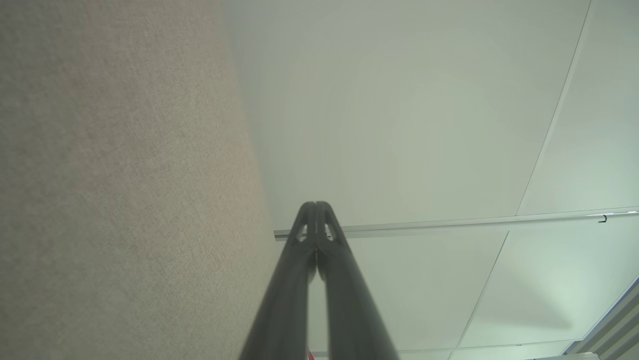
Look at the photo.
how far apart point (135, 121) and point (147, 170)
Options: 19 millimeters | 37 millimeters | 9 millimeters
37 millimeters

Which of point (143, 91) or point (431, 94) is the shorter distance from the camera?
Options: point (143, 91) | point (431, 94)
point (143, 91)

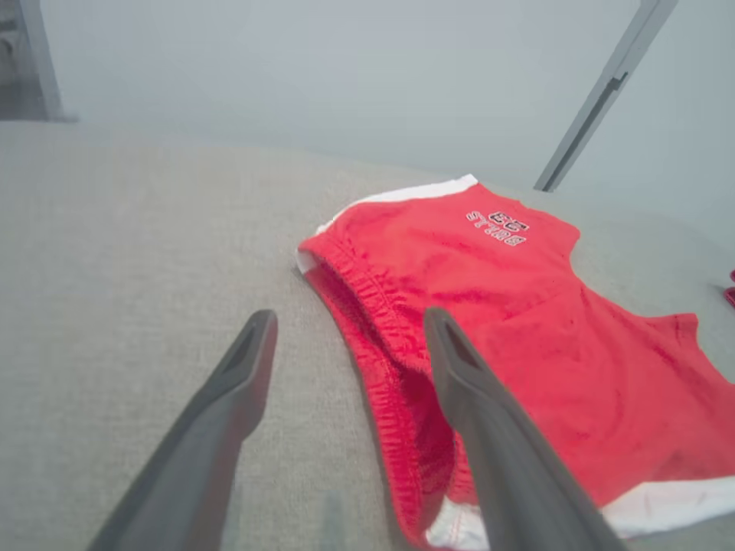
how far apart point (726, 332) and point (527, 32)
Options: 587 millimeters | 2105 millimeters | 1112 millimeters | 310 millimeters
587 millimeters

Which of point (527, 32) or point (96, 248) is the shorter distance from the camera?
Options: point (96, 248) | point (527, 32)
point (96, 248)

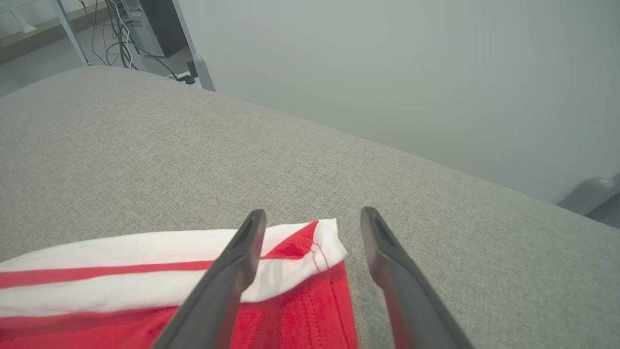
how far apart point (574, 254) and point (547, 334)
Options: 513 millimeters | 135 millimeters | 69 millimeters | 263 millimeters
69 millimeters

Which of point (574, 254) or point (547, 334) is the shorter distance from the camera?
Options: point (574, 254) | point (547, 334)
point (547, 334)

